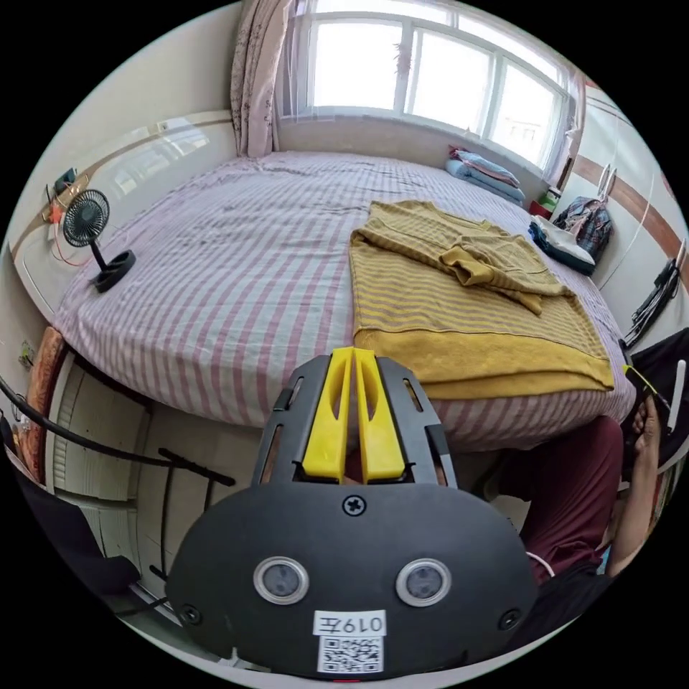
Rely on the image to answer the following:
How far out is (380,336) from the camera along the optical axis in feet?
1.013

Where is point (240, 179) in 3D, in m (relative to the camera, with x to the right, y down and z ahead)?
(-0.650, -1.030, 0.868)

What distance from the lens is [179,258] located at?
1.457 feet

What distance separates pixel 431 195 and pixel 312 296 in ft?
3.156

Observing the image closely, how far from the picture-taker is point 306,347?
12.21 inches

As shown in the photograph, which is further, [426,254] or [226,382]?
[426,254]

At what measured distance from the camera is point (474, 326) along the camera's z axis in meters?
0.344

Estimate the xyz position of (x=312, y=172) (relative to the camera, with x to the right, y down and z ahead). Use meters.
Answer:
(-0.210, -1.061, 0.933)

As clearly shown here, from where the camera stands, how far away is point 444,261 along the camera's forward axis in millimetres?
436

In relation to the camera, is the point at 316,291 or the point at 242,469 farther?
the point at 242,469

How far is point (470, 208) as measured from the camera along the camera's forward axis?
2.594 feet

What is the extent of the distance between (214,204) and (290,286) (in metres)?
0.763

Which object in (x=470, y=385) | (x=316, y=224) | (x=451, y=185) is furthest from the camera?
(x=451, y=185)

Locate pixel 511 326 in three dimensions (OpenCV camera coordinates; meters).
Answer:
(0.353, -0.048, 0.350)

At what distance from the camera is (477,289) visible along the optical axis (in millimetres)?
410

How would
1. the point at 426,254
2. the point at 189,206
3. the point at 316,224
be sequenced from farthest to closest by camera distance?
the point at 189,206
the point at 316,224
the point at 426,254

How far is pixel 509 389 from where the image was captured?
0.285 m

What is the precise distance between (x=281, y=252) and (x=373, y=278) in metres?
0.247

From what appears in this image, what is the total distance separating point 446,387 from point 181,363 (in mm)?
450

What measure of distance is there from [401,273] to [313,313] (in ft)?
0.705

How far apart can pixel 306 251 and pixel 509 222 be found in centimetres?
121.1

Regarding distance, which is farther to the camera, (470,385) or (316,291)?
(316,291)

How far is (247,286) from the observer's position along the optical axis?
37.8 centimetres
